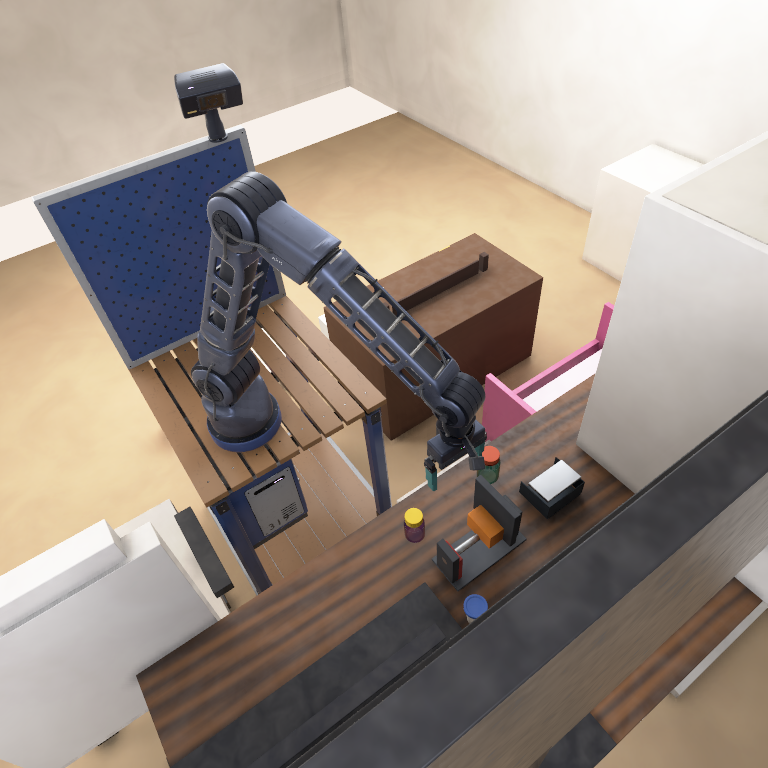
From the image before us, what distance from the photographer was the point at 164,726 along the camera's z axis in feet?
4.04

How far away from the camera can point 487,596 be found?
136.7 centimetres

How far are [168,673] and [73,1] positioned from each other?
4.34 meters

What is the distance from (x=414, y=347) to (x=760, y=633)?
1.77 meters

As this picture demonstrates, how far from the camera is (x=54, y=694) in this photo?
1176mm

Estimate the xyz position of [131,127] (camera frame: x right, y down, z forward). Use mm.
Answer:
(-1927, -1958, 4496)

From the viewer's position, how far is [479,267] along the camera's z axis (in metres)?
2.61

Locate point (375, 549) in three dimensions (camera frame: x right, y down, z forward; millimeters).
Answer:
(-21, 412, 1467)

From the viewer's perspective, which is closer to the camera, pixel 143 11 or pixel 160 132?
pixel 143 11

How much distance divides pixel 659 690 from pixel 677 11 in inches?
113.90

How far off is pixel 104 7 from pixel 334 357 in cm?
370.8

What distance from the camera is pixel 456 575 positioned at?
1.36 meters

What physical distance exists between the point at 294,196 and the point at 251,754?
141.35 inches

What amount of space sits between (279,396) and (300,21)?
14.031ft

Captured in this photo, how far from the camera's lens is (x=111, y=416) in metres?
2.83

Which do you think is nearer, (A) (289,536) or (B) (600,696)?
(B) (600,696)

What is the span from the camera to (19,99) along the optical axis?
13.099ft

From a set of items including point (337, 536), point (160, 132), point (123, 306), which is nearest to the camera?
point (123, 306)

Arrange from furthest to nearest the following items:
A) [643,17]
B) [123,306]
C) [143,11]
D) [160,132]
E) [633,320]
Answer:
[160,132] → [143,11] → [643,17] → [123,306] → [633,320]

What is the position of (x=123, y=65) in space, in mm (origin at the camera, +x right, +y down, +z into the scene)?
(-1870, -2286, 4228)

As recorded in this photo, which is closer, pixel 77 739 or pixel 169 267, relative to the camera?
pixel 77 739

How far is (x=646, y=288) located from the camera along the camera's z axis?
1.17 meters

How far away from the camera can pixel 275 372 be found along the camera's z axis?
5.806 feet
